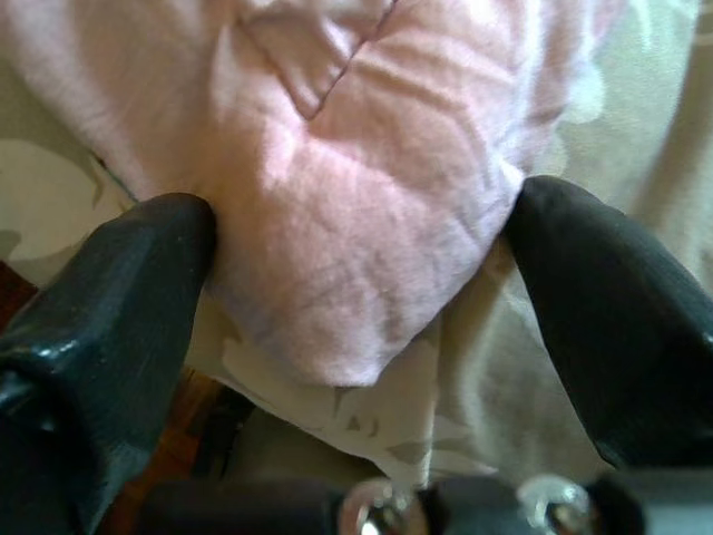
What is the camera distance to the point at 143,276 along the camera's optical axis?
6.5 centimetres

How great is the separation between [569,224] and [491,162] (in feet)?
0.058

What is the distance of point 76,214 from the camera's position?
0.378ft

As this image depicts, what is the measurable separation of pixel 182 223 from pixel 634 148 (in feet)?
0.329

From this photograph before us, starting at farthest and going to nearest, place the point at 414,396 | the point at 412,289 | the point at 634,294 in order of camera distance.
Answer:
the point at 414,396 → the point at 412,289 → the point at 634,294

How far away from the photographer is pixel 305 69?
8.1cm

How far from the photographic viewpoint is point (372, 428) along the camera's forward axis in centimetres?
12.1

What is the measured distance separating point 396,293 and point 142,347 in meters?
0.043

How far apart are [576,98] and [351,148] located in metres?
0.054

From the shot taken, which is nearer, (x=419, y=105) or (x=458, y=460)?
(x=419, y=105)

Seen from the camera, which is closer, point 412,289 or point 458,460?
point 412,289

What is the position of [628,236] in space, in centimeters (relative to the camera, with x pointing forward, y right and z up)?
(6.9, 4.4, 0.4)

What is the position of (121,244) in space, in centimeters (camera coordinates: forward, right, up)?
(6.7, -3.5, 0.3)

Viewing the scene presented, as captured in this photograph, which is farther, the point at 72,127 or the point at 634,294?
the point at 72,127

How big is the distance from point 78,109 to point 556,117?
0.334ft

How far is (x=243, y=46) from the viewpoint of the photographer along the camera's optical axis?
0.084 m

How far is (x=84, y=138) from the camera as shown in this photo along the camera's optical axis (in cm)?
9.4

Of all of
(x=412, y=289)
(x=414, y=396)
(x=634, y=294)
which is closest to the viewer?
(x=634, y=294)

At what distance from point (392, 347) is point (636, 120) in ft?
0.251

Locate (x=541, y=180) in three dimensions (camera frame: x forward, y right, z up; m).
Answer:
(0.090, 0.038, 0.017)

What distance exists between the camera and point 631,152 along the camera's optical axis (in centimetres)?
10.1

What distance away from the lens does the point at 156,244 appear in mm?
70

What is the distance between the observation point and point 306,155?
0.265 ft
